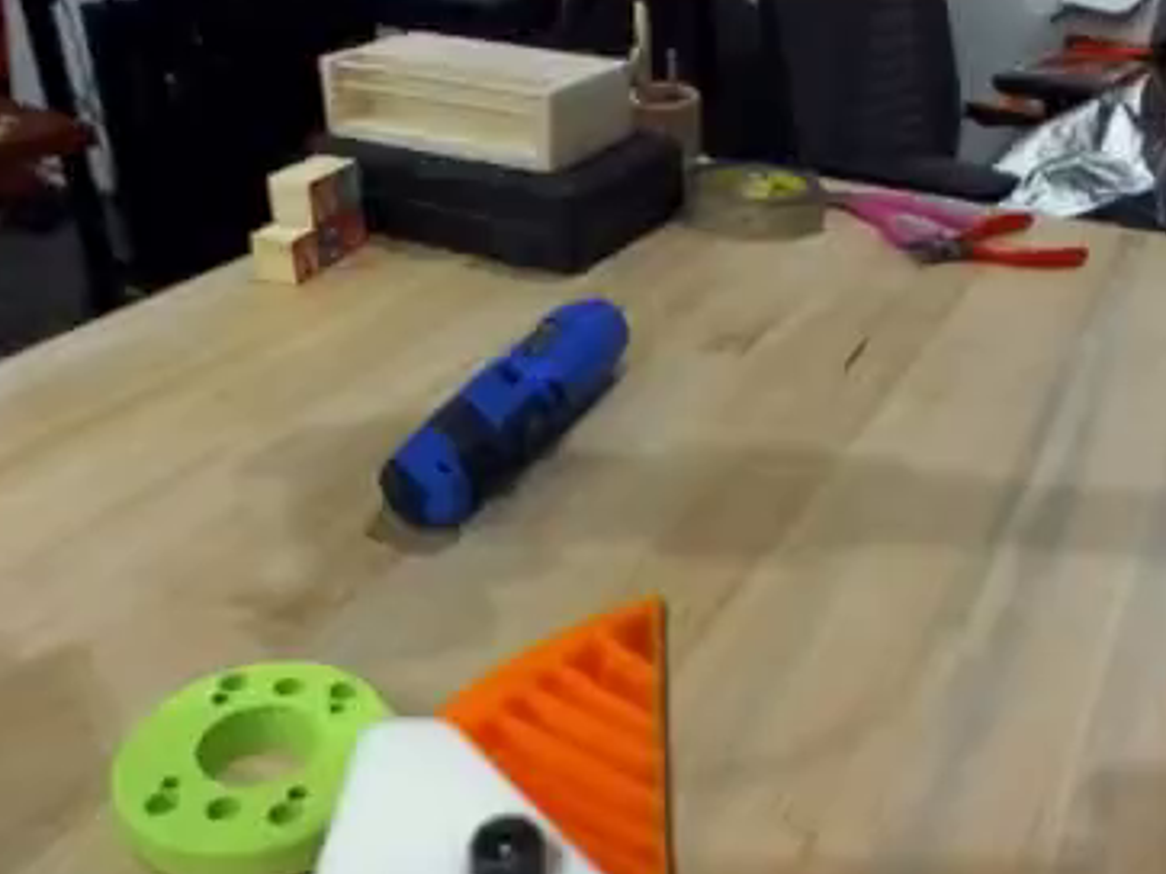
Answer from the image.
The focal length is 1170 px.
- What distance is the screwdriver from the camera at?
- Around 0.542 m.
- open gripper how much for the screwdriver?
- Around 0.050 m.
